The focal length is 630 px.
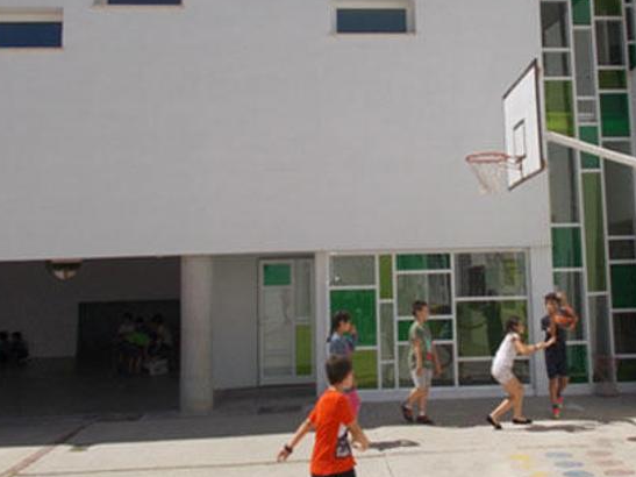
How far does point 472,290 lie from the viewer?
36.7 ft

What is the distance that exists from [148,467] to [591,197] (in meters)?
8.52

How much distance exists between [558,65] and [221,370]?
8.84 meters

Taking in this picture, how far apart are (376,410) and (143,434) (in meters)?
3.59

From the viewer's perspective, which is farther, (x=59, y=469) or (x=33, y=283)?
(x=33, y=283)

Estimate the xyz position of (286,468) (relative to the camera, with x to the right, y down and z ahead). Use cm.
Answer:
(-35, 268, 747)

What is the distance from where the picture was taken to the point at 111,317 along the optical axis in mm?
21445

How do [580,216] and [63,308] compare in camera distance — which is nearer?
[580,216]

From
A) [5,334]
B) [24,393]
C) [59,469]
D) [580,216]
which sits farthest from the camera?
[5,334]

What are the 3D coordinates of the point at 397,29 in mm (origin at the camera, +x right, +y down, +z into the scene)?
(1514, -3972, 11949)

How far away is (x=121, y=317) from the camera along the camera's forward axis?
21.4 meters

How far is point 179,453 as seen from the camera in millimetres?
8518

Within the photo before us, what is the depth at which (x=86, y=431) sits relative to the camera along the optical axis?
33.6 ft

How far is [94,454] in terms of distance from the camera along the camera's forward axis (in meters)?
8.73

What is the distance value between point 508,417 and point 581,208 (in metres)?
4.21

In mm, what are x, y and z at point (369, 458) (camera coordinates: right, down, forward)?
(623, 2648, 7586)

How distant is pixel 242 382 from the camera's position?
12927 mm

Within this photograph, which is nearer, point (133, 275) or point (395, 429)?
point (395, 429)

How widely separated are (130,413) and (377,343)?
178 inches

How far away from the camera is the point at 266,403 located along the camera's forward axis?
1160 cm

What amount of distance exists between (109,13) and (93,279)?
38.7ft

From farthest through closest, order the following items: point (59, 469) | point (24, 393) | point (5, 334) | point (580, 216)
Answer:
point (5, 334) > point (24, 393) > point (580, 216) > point (59, 469)

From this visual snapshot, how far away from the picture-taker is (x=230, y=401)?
39.3 ft
